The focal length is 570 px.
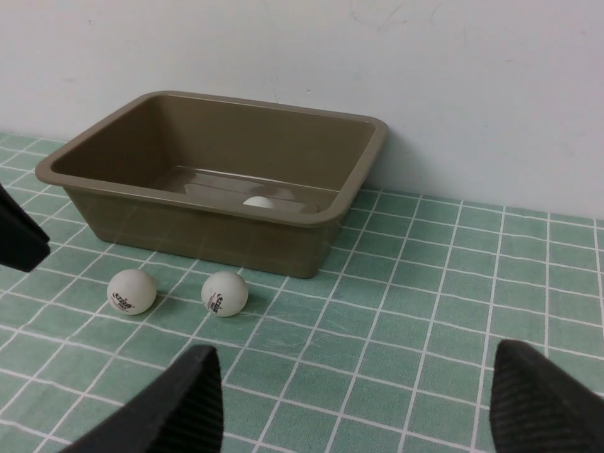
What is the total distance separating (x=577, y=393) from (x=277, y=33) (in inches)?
23.27

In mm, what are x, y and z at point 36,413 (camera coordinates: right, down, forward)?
(-199, 141, 443)

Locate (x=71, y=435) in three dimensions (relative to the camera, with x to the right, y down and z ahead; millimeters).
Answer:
(-166, 151, 423)

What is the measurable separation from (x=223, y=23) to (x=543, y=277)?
0.429m

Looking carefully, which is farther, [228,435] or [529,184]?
[529,184]

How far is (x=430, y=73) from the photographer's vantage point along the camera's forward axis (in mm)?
590

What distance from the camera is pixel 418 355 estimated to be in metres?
0.453

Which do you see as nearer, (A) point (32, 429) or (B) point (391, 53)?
(A) point (32, 429)

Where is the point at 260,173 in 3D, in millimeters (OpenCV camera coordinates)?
(-52, -65, 716)

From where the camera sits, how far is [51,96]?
0.778 metres

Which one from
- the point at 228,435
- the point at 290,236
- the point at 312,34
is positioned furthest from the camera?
the point at 312,34

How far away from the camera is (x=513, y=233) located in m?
0.582

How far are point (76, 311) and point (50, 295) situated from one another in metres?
0.041

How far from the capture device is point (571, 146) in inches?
22.90

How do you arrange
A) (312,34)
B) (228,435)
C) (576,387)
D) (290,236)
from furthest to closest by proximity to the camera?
(312,34) > (290,236) > (228,435) > (576,387)

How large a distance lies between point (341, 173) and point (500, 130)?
7.36 inches

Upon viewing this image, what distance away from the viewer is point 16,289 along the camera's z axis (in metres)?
0.571

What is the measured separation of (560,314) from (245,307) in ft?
0.911

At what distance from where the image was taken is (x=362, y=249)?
0.580 m

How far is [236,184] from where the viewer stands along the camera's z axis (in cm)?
70.9

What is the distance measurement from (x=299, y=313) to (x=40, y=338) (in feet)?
0.739

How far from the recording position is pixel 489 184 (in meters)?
0.636

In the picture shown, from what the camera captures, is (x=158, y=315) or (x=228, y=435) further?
(x=158, y=315)
